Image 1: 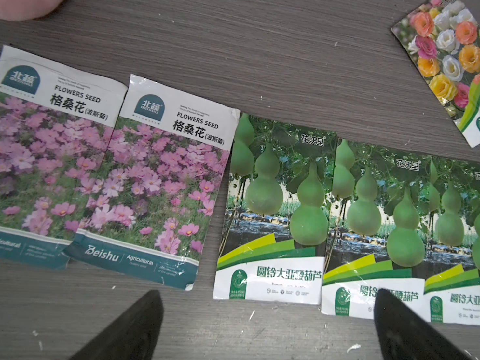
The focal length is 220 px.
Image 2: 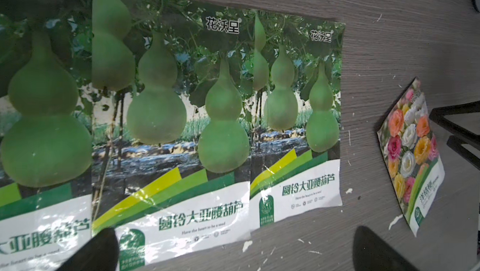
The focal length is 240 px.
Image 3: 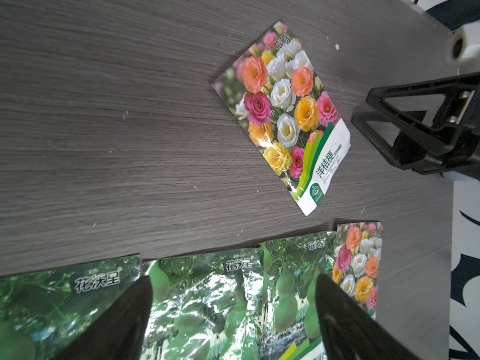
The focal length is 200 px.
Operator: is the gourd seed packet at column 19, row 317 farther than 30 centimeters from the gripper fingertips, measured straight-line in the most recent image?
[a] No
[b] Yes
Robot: [a]
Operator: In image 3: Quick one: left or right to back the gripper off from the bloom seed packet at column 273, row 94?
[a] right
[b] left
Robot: [b]
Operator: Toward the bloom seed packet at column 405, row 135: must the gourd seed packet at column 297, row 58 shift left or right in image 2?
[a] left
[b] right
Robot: [b]
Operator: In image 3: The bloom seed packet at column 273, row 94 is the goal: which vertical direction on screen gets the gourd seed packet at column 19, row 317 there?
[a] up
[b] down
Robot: [a]
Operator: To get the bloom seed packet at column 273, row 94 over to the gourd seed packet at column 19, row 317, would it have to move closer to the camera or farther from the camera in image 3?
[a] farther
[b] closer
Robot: [b]
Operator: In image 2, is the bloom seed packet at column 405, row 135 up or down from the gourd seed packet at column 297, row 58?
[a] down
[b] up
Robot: [a]
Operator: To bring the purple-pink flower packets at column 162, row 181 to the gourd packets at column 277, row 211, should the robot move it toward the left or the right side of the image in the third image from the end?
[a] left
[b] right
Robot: [b]
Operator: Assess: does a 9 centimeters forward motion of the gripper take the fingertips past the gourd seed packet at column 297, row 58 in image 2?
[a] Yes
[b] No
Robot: [b]
